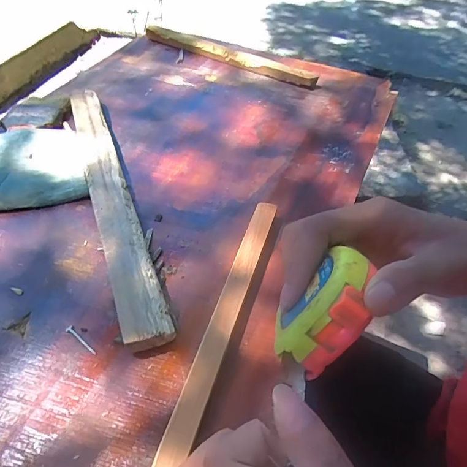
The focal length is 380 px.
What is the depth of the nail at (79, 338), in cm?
26.9
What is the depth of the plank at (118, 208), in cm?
35.3
